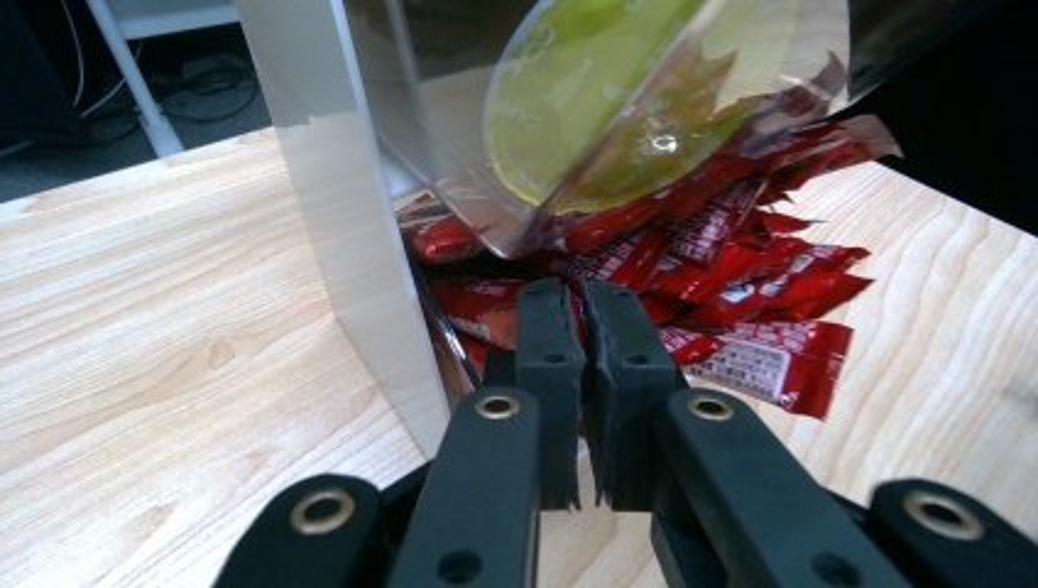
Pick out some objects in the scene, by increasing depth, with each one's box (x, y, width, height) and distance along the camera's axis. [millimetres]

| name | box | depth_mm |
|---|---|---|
| clear plastic container | [348, 0, 636, 257] | 80 |
| red candy packet | [558, 184, 123, 68] | 110 |
| red candy packet | [397, 194, 88, 71] | 119 |
| red candy packet | [521, 228, 150, 64] | 124 |
| red candy packet | [671, 181, 93, 89] | 127 |
| red candy packet | [769, 115, 132, 76] | 133 |
| red candy packet | [659, 326, 66, 42] | 134 |
| red candy packet | [685, 321, 167, 98] | 135 |
| red candy packet | [428, 277, 98, 73] | 136 |
| red candy packet | [654, 238, 156, 66] | 138 |
| red candy packet | [458, 333, 37, 47] | 139 |
| red candy packet | [639, 292, 46, 34] | 140 |
| red candy packet | [676, 238, 196, 90] | 153 |
| red candy packet | [742, 208, 71, 30] | 167 |

